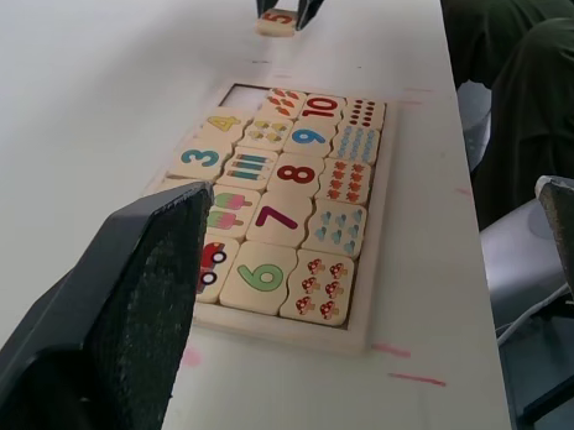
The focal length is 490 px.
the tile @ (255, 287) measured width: 1.0 inches
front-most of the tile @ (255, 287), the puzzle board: the tile
